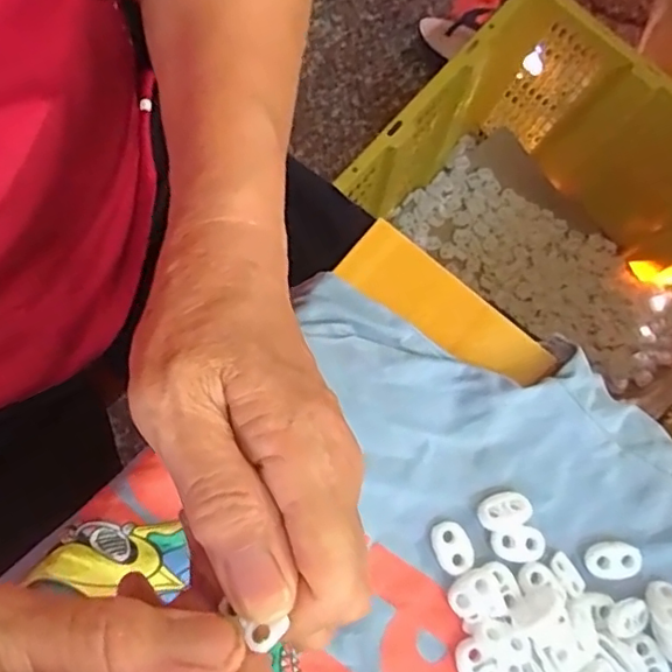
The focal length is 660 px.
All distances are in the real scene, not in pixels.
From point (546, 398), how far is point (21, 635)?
227 mm

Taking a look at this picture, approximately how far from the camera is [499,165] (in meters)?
0.908

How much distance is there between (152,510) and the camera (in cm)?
27.2

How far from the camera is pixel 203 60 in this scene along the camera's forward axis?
0.814 feet

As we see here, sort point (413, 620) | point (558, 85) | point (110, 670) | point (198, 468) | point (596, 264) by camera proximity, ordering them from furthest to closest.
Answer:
1. point (596, 264)
2. point (558, 85)
3. point (413, 620)
4. point (198, 468)
5. point (110, 670)

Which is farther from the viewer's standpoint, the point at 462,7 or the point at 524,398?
the point at 462,7

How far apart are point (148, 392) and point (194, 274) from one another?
4.3 centimetres

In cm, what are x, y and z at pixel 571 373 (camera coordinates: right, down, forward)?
(10.2, 1.7, 29.5)

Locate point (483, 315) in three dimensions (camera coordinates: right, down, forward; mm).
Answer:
(68, -9, 314)

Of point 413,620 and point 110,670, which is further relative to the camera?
point 413,620

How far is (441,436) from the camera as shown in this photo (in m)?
0.292

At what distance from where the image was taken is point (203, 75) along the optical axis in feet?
0.806

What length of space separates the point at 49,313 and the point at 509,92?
0.676 metres

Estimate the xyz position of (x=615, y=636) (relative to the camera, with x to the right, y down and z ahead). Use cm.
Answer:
(11.4, 12.4, 27.4)

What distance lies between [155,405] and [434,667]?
0.181m

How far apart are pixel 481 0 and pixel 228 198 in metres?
0.859

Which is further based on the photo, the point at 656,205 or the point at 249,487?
the point at 656,205

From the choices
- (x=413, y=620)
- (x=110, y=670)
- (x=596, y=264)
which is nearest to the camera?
(x=110, y=670)

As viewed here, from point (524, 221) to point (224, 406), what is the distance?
79.3 cm

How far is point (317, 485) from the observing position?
0.168 metres

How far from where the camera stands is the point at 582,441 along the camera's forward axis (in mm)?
300

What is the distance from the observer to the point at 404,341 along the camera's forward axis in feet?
0.990

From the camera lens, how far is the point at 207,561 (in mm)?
171
